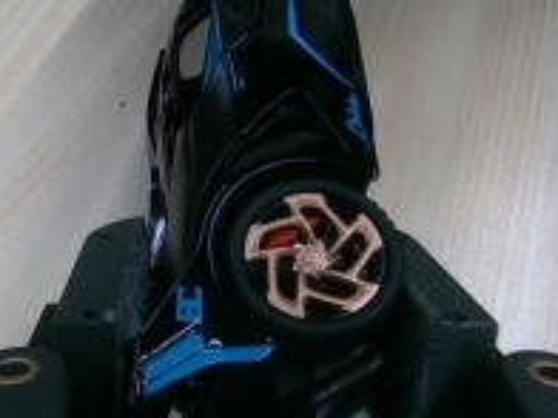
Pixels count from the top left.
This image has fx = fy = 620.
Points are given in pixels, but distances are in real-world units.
### Measure pixel column 482, row 257 to pixel column 351, row 282, straight line. A rough figure will do.
9 centimetres

### Which is farther away in this picture, pixel column 536, row 163 or pixel column 377, row 390?
Pixel column 536, row 163

### Estimate how far from the lens pixel column 397, row 169 is. A rough figure will do.
17 centimetres

### How far from the camera would you say pixel column 351, row 282 is? A rough figure will do.
8 centimetres

### Tell me how far it is between pixel column 81, row 402 and pixel column 428, row 180. A rough figure will do.
12 centimetres

